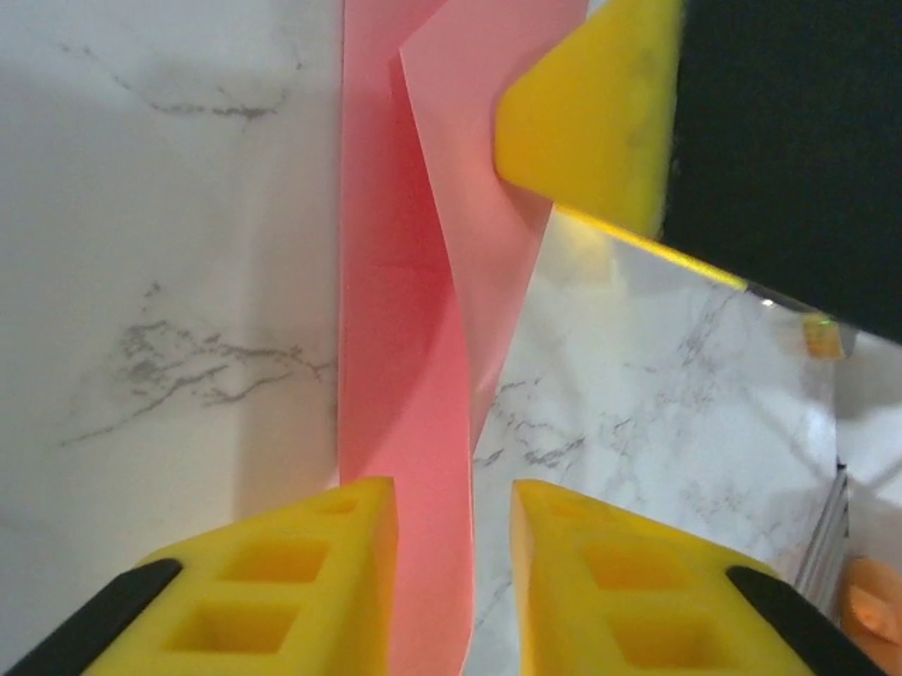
Measured along the approach axis, the fingertips are short of the pink sheet at pixel (x=440, y=242) by 4 cm.
Along its own axes, the gripper should go toward the pink sheet at pixel (x=440, y=242) by 0 cm to the left and 3 cm up.
